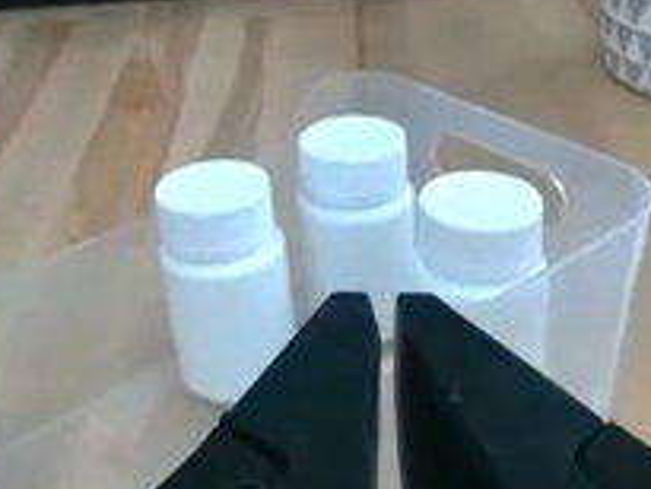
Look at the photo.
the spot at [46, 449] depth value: 333 mm.
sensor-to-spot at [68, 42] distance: 658 mm.
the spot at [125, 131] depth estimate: 537 mm.
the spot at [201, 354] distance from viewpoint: 329 mm.
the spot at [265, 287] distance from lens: 319 mm.
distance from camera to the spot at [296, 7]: 681 mm.
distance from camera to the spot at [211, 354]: 328 mm.
